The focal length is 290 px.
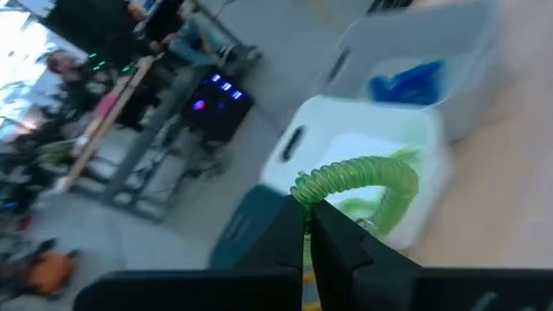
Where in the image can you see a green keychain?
(363, 175)

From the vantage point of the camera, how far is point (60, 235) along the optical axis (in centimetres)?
441.2

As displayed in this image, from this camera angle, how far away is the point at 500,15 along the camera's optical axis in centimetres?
27.5

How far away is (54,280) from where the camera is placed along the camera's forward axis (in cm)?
308.0

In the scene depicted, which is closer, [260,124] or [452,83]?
[452,83]

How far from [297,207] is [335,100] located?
29.6 centimetres

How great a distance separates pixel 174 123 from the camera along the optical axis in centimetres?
250.6

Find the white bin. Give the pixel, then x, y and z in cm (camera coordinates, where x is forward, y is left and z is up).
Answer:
[346,127], at (40.2, -9.7, 3.9)

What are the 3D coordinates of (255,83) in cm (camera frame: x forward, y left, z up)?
(269.9, 19.5, 67.7)

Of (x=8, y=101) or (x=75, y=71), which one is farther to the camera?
(x=8, y=101)

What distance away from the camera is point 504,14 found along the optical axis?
1.185ft

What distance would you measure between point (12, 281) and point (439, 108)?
4169 millimetres

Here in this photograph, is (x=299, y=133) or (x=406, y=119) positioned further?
(x=299, y=133)

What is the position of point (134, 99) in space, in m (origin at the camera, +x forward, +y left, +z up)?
(2.337, 1.155, 0.460)

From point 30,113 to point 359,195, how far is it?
10.352ft

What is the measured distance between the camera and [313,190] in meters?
0.099

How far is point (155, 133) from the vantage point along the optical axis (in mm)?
2410

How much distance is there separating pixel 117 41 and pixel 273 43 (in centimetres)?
138.5

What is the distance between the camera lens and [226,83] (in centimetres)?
247.7
